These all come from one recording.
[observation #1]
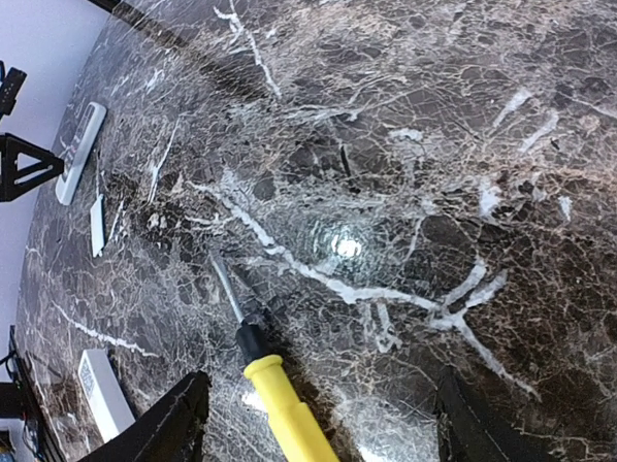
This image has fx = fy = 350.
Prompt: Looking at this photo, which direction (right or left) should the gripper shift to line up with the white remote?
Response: left

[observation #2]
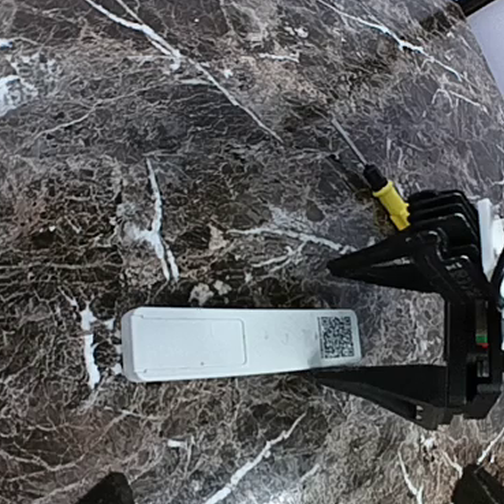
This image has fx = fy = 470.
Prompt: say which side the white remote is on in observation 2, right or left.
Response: left

